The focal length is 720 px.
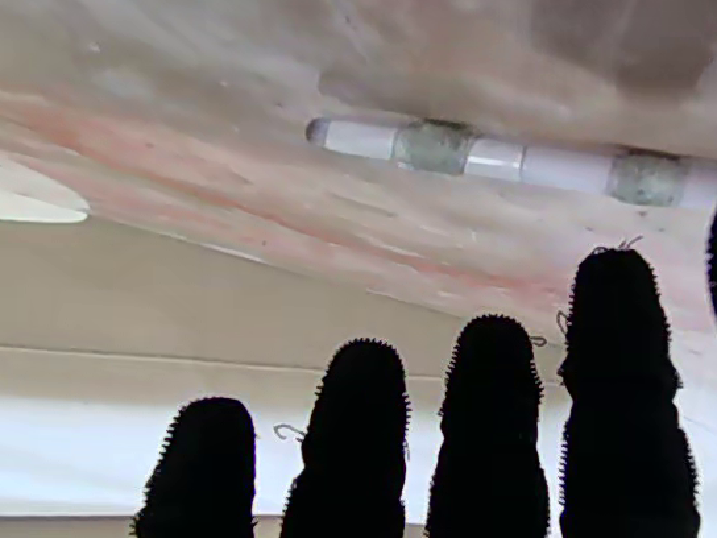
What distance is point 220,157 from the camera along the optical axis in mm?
237

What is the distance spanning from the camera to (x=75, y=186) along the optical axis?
0.364 metres

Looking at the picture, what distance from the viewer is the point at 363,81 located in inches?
5.73

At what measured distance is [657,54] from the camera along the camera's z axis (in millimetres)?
104

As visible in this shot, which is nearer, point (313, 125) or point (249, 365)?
point (313, 125)

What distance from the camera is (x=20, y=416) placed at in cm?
36.5

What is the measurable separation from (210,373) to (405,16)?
0.312 metres

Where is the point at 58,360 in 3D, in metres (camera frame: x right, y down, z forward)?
(-0.144, 0.045, 0.377)

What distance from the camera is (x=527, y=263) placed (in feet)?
0.897

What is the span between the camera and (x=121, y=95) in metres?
0.200

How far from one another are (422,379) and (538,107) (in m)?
0.328

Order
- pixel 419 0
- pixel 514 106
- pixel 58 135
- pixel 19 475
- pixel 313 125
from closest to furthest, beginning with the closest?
pixel 419 0 → pixel 514 106 → pixel 313 125 → pixel 58 135 → pixel 19 475

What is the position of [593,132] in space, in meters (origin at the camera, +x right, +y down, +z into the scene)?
(0.046, -0.027, 0.136)

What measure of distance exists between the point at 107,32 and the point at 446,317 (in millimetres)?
328

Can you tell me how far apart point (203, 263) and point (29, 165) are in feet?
0.332

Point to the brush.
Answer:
(521, 158)

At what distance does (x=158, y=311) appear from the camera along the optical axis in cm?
40.0

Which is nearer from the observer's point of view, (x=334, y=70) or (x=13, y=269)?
(x=334, y=70)
